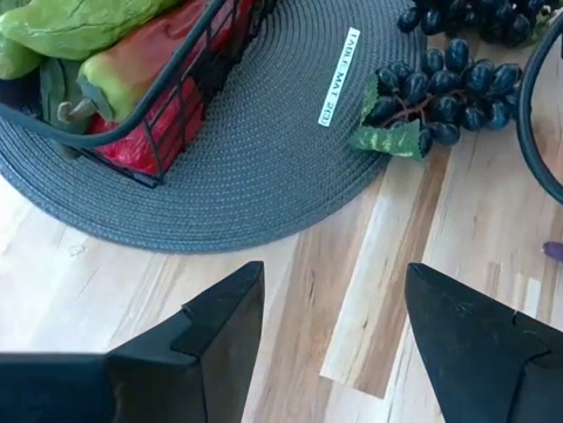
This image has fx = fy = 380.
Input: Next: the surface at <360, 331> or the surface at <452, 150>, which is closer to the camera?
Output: surface at <360, 331>
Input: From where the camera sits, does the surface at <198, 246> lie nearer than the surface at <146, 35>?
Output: No
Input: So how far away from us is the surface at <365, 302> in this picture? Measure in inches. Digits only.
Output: 9.9
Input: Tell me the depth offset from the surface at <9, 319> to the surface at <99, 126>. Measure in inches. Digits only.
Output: -1.3
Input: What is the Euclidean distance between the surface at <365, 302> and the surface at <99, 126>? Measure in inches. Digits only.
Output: 7.6
